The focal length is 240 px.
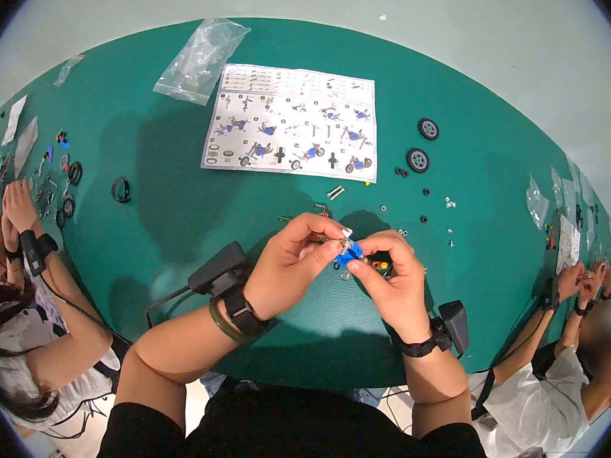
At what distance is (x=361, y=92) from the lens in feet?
0.989

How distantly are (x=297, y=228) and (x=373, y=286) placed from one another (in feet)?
0.343

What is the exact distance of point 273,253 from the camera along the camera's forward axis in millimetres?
223

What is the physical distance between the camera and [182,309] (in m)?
0.274

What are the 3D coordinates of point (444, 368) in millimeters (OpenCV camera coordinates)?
(192, 196, 242)

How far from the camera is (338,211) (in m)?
0.295

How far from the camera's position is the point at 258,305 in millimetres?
214

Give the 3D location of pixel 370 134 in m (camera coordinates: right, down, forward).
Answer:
(0.091, -0.132, 0.301)

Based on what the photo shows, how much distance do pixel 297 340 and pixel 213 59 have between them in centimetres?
43.6

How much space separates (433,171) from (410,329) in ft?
0.742

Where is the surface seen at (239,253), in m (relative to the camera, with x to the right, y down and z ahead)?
(-0.069, 0.026, 0.241)

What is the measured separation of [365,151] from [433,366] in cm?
30.8

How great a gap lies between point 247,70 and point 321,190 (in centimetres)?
21.1

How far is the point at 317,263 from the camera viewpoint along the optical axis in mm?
227

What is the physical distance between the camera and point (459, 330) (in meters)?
0.214

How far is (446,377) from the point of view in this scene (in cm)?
24.1

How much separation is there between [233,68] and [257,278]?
293 millimetres

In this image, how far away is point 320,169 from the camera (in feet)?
0.954
